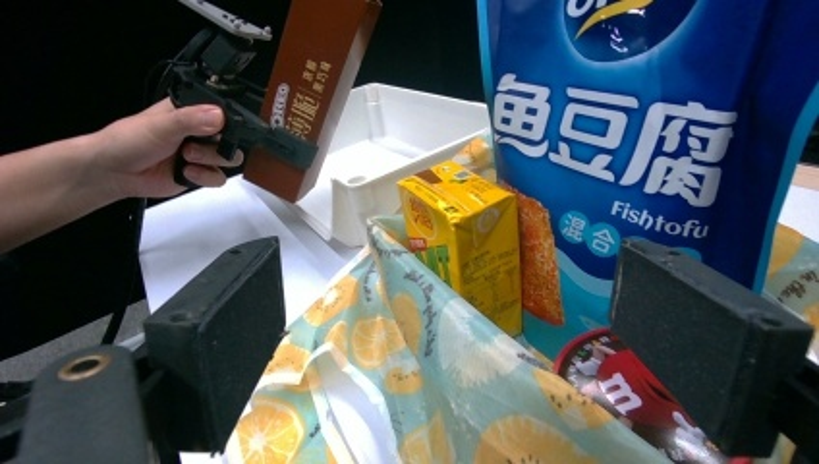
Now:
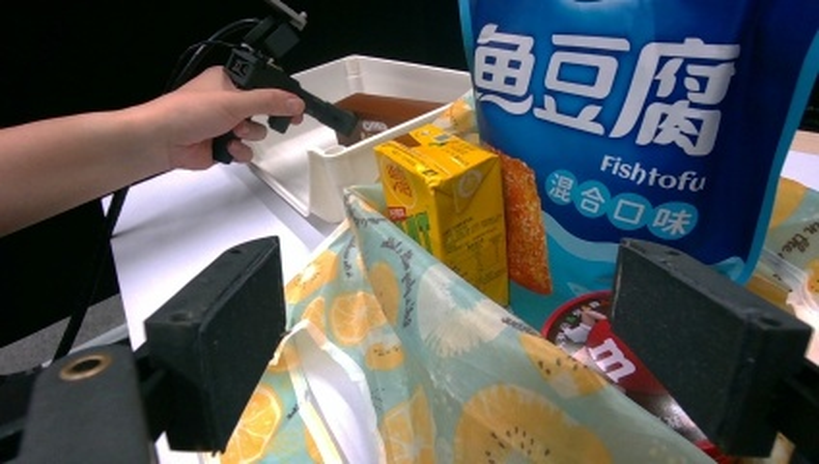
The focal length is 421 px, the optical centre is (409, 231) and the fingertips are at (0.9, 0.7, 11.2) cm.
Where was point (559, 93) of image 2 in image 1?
[573, 141]
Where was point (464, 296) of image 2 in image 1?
[482, 330]
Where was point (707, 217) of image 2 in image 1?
[710, 261]
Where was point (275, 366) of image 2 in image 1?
[297, 385]
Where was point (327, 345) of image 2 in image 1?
[348, 367]
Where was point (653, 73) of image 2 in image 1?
[659, 130]
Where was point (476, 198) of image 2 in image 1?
[493, 233]
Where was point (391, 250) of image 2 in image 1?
[413, 282]
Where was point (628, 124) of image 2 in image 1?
[637, 174]
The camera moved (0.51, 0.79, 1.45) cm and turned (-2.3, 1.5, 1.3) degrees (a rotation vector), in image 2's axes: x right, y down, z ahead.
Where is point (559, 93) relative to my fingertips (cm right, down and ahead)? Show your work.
Same point in image 1: (573, 141)
Lens distortion: small
With the camera's turn undone = (573, 141) rotated by (2.3, -1.5, -1.3) degrees = (560, 121)
Disparity in y = 121 - 93 = 28 px
Pixels from centre = 121 - 231 = -110 px
Depth = (focal length × move down - pixels from centre × move ahead) / disparity = (421 × 0.79 - (-110) × 1.45) / 28 = (332.59 - (-159.5)) / 28 = 492.09 / 28 = 17.6 cm
Right of the camera = (x - centre x) × depth / focal length = (559 - 409) × 17.6 / 421 = 6.3 cm
Down from the camera = (y - centre y) × depth / focal length = (93 - 231) × 17.6 / 421 = -5.8 cm
Offset = (right, down, depth) - fingertips = (6.3, -5.8, 17.6) - (0.9, 0.7, 11.2) = (5.4, -6.5, 6.4) cm
Between the fingers? no
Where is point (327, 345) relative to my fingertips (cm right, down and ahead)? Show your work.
Same point in image 1: (348, 367)
Lens distortion: small
With the camera's turn undone = (348, 367) rotated by (2.3, -1.5, -1.3) degrees = (340, 351)
Disparity in x = 340 - 327 = 13 px
Pixels from centre = 340 - 409 = -69 px
Depth = (focal length × move right - pixels from centre × move ahead) / disparity = (421 × 0.51 - (-69) × 1.45) / 13 = (214.71 - (-100.05)) / 13 = 314.76 / 13 = 24.2 cm
Right of the camera = (x - centre x) × depth / focal length = (327 - 409) × 24.2 / 421 = -4.7 cm
Down from the camera = (y - centre y) × depth / focal length = (345 - 231) × 24.2 / 421 = 6.6 cm
Offset = (right, down, depth) - fingertips = (-4.7, 6.6, 24.2) - (0.9, 0.7, 11.2) = (-5.6, 5.9, 13.0) cm
Between the fingers? no
